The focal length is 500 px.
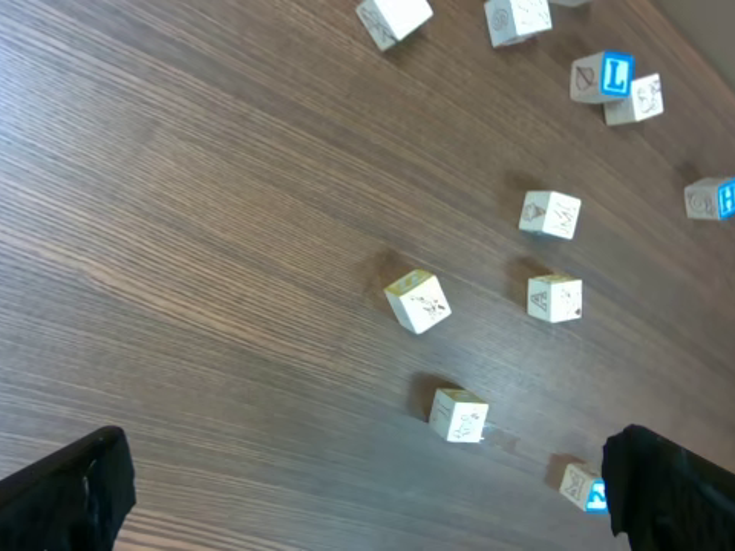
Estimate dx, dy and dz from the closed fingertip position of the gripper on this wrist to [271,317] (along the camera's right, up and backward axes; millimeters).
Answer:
(-63, 7, -230)

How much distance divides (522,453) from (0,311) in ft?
1.274

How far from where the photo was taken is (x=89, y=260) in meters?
0.282

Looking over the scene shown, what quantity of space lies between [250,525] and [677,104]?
485mm

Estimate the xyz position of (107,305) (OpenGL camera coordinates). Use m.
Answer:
(-0.150, -0.017, -0.289)

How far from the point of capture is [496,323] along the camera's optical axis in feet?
1.283

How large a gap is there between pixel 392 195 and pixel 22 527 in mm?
297

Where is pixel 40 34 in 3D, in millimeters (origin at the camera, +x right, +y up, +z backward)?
(-170, 125, -259)

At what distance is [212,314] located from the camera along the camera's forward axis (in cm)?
31.1

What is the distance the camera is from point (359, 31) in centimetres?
31.8

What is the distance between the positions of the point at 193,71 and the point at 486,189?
0.697 ft

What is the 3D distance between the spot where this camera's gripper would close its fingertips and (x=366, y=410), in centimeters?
27.3

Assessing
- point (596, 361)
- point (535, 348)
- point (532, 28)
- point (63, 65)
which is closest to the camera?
point (63, 65)

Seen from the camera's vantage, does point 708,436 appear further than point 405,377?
Yes

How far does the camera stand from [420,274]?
342mm

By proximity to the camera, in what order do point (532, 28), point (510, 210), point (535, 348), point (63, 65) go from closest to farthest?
point (63, 65) < point (532, 28) < point (510, 210) < point (535, 348)

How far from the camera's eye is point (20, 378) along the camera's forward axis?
278 mm

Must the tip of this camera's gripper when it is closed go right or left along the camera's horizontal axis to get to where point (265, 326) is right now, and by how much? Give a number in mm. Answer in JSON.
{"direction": "left", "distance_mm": 67}

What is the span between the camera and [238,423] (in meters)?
0.327

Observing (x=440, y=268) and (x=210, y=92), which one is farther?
(x=440, y=268)

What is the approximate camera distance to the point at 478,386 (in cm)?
39.4

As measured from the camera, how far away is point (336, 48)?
315 millimetres

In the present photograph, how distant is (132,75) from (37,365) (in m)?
0.171

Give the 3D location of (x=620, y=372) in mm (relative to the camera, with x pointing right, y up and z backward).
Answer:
(233, -89, -450)

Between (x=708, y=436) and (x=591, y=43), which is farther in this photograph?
(x=708, y=436)

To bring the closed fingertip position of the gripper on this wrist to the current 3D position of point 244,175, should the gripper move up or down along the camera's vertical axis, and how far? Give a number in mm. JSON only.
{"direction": "up", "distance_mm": 95}

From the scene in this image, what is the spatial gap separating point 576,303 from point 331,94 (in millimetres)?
238
